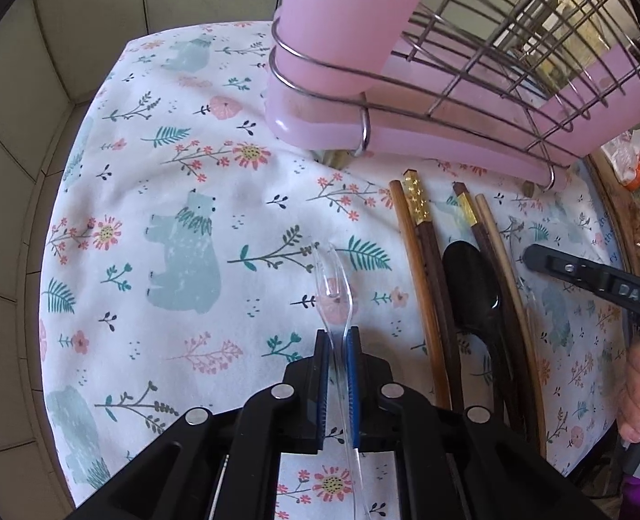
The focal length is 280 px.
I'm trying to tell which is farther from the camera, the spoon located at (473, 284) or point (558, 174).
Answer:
point (558, 174)
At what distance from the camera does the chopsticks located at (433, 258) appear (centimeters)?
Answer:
approx. 13.9 cm
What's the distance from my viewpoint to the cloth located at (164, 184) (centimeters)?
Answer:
approx. 13.2 cm
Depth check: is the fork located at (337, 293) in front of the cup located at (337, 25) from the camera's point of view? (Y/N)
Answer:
N
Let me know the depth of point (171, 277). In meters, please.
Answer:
approx. 0.120 m
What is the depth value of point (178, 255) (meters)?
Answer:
approx. 0.124 m
